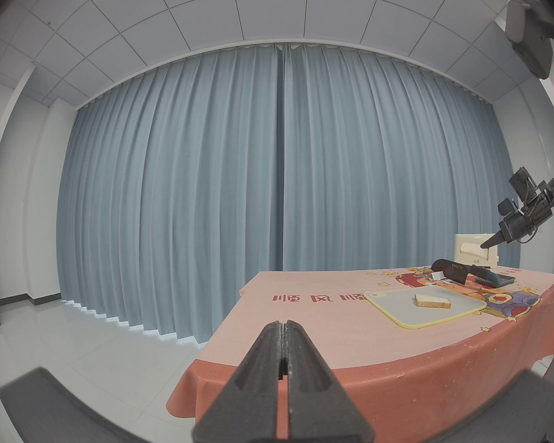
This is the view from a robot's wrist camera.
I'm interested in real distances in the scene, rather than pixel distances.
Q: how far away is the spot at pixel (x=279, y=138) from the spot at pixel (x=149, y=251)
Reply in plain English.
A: It comes to 1.38 meters.
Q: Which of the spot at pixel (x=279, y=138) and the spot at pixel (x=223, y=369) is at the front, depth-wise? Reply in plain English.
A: That would be the spot at pixel (x=223, y=369).
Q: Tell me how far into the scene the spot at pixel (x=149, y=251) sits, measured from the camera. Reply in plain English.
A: It's about 1.25 meters away.
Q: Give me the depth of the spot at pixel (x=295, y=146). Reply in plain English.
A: Its depth is about 1.26 meters.
